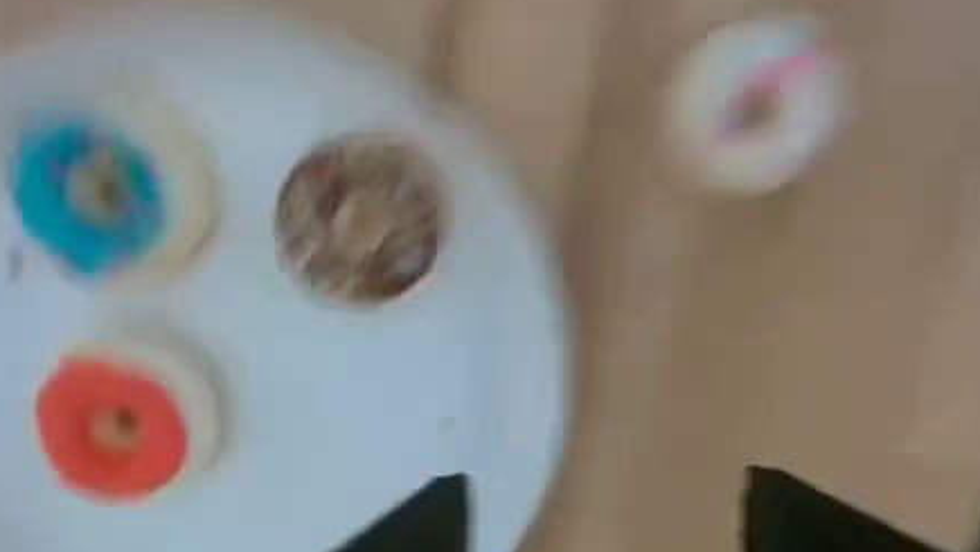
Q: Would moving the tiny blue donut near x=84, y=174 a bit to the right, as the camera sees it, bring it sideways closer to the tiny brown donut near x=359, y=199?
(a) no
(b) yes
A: (b) yes
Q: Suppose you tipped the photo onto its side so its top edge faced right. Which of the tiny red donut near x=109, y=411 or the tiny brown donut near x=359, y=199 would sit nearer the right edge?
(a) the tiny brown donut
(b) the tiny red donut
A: (a) the tiny brown donut
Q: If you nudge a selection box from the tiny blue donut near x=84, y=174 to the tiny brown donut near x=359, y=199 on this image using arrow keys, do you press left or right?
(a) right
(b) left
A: (a) right
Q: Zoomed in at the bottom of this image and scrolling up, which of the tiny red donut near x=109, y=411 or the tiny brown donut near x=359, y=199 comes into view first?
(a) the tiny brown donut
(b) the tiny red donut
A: (b) the tiny red donut
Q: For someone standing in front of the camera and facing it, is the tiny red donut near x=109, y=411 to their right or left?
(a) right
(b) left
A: (a) right
